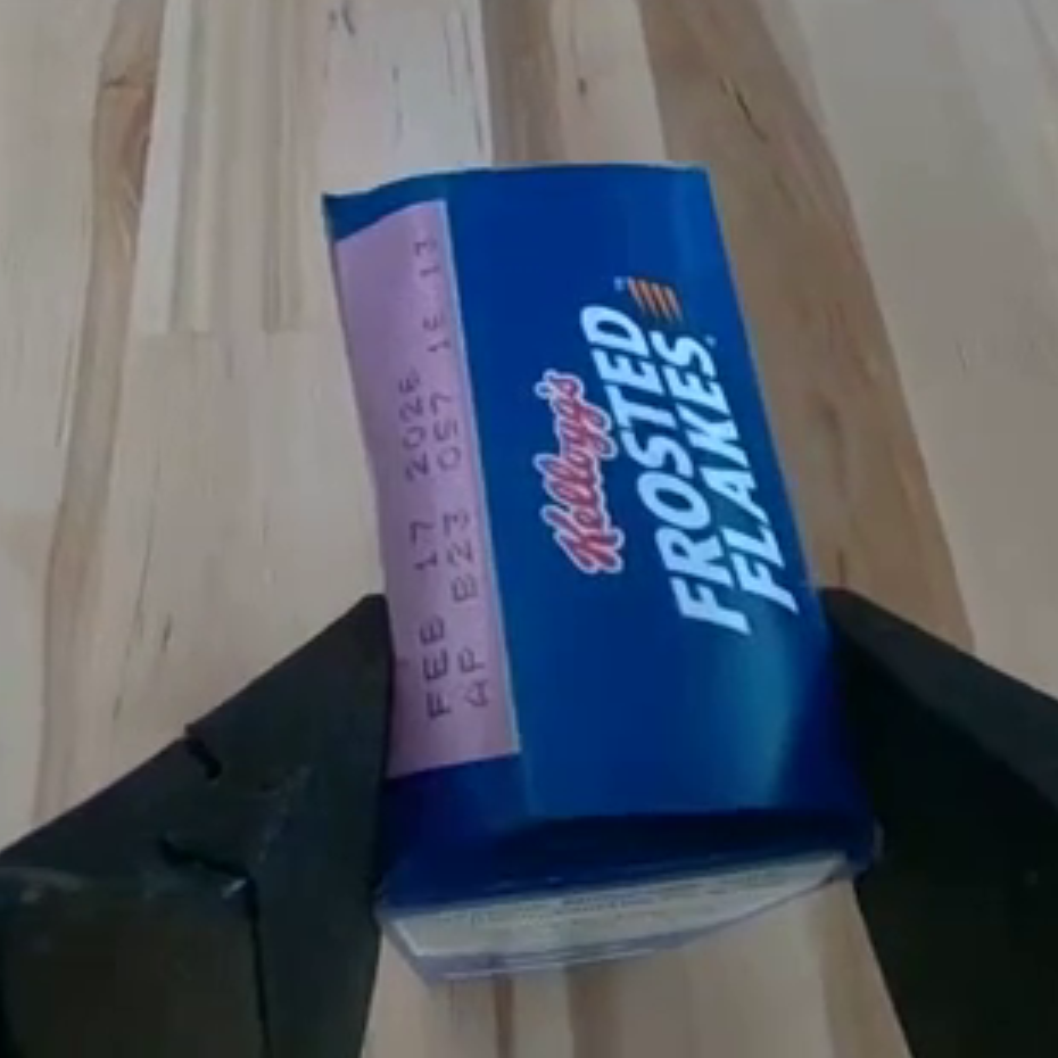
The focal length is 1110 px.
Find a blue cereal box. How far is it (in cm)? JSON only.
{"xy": [622, 803], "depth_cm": 8.3}
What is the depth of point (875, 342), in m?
0.26
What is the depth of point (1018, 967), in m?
0.07
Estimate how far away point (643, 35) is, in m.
0.31
